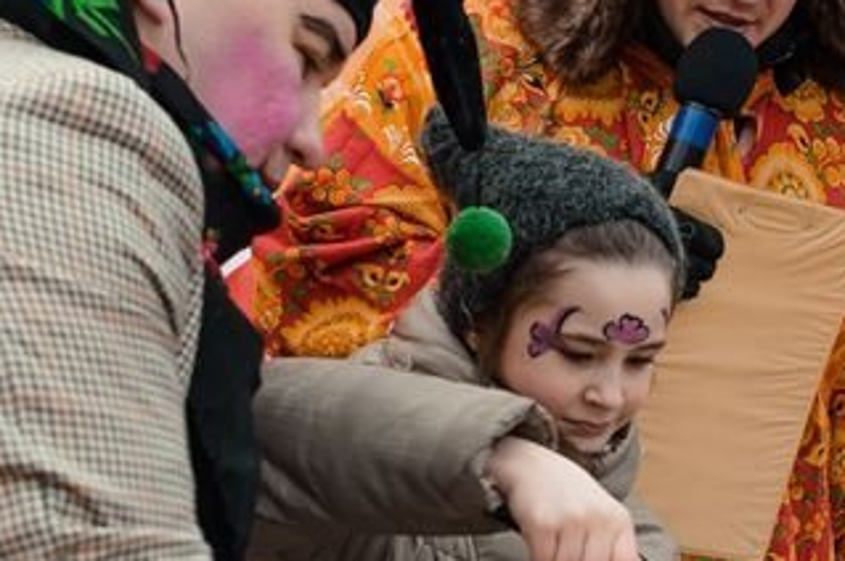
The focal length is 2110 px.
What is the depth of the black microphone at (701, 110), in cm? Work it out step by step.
Opposite edges: (737, 30), (657, 190)
Physical size across the line of sight ≈ 19.7 cm
Size in pixels = √((737 - 657)² + (190 - 30)²) = 179 px
Depth = focal length × physical size / size in pixels = 2110 × 19.7 / 179 = 232.2 cm
